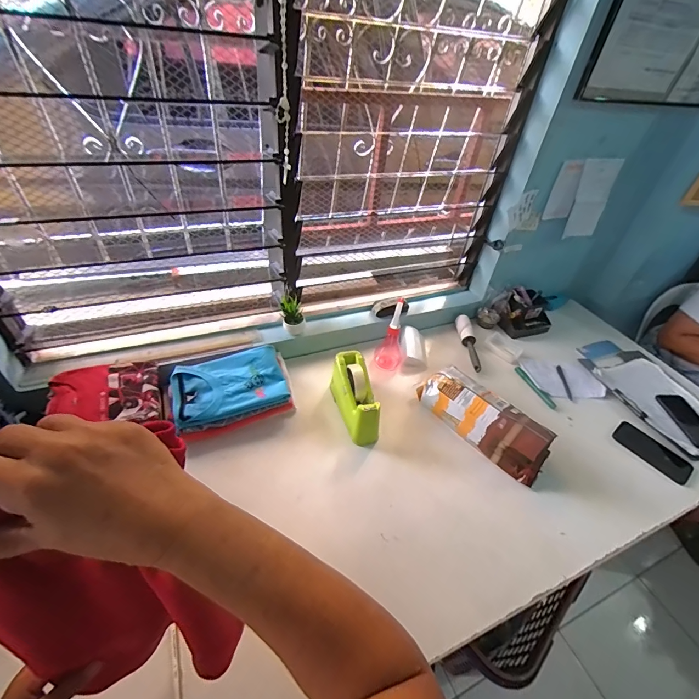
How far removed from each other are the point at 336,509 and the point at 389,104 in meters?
0.893

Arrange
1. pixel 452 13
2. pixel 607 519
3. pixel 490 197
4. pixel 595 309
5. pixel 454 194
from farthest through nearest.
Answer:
pixel 595 309 → pixel 454 194 → pixel 490 197 → pixel 452 13 → pixel 607 519

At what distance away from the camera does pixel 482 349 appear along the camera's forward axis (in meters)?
1.059

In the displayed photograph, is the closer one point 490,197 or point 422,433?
point 422,433

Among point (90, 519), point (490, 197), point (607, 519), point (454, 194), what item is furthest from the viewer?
point (454, 194)

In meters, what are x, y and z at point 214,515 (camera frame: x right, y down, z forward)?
(-0.087, 0.106, 0.231)

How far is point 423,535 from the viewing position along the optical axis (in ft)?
2.161

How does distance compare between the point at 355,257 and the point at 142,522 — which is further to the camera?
the point at 355,257

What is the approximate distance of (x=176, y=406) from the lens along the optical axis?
0.754 m

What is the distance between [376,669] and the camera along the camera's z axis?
0.231 m

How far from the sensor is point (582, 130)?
0.876m

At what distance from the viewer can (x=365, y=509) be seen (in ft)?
2.292

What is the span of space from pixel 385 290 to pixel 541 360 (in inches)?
20.01

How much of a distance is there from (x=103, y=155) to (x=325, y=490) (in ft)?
2.662

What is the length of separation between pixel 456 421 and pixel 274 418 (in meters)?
0.413

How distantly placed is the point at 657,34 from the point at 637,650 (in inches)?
67.61

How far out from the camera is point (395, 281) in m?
1.167

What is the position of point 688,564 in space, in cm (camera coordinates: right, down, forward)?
(131.1, 83.2, 139.2)

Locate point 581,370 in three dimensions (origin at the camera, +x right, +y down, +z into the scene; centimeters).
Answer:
(67.2, 6.0, 104.2)

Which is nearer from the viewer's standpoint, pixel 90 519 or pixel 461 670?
pixel 90 519

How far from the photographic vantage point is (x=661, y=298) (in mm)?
1397

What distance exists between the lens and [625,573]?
1299 mm

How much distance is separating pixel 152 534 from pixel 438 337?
978 millimetres
